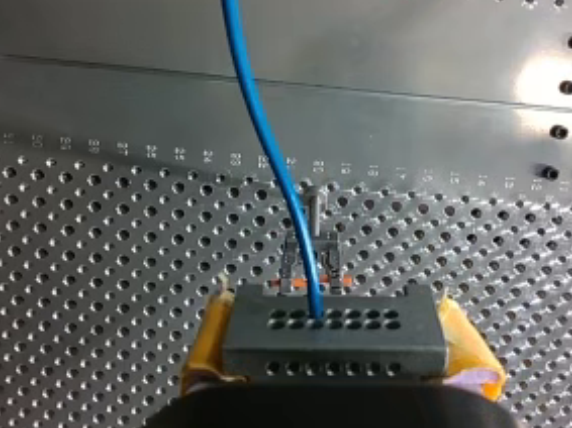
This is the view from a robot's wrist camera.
The spot at (324, 35) sits forty-one centimetres from the camera.
From the viewpoint of this photo, the spot at (162, 271) is forty-seven centimetres away.
The spot at (514, 174) has a depth from the camera of forty-three centimetres.
Measured from the camera, the spot at (346, 261) is forty-six centimetres away.
The distance between the lens and the spot at (568, 186) is forty-three centimetres.
